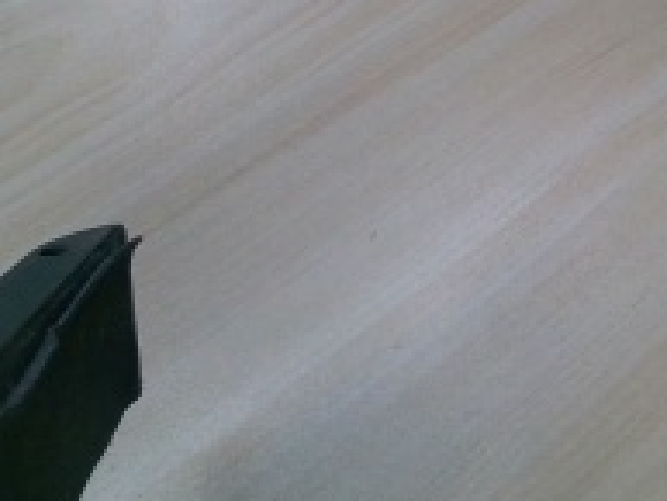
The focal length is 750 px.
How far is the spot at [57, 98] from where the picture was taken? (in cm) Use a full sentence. The spot at [57, 98] has a depth from the camera of 17.8 centimetres.
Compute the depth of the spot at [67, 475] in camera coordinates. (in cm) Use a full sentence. Along the camera's viewing axis, the spot at [67, 475] is 8.0 centimetres out.
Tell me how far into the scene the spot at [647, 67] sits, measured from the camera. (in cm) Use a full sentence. The distance from the camera to the spot at [647, 67] is 18.2 centimetres.
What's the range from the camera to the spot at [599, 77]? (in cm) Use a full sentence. From the viewpoint of this photo, the spot at [599, 77] is 18.1 centimetres away.
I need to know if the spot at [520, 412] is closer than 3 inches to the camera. nope
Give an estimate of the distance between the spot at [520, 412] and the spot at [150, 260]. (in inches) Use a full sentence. The vector from the spot at [520, 412] to the spot at [150, 260] has a length of 3.2 inches.
